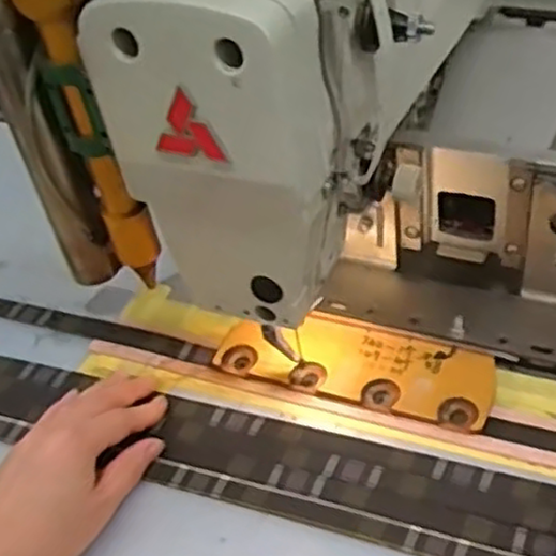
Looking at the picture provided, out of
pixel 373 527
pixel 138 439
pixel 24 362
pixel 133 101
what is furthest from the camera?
pixel 24 362

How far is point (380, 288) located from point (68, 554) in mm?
267

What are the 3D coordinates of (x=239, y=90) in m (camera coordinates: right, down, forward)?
(-0.015, -0.077, 0.349)

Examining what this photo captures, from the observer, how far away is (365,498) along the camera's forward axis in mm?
444

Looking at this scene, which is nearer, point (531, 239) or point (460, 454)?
point (460, 454)

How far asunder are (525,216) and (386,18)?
7.69 inches

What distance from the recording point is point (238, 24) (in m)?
0.329

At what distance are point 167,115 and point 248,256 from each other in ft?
0.275

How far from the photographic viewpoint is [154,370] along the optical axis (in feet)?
1.768

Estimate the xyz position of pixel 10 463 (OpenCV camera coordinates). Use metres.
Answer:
(-0.148, 0.104, 0.450)

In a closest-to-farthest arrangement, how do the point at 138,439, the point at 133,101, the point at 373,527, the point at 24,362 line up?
1. the point at 133,101
2. the point at 373,527
3. the point at 138,439
4. the point at 24,362

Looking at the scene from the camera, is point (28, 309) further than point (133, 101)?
Yes

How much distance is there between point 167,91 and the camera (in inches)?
14.24

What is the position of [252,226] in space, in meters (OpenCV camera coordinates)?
(-0.012, -0.024, 0.394)

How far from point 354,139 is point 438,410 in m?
0.174

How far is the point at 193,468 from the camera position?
1.568ft

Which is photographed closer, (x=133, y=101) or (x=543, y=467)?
(x=133, y=101)

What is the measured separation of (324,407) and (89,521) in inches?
6.10

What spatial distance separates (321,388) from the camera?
20.00 inches

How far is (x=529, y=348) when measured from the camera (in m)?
0.492

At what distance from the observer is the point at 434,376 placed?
0.497 metres

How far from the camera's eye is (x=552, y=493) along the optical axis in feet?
1.392

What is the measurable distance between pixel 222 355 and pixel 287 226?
176 mm
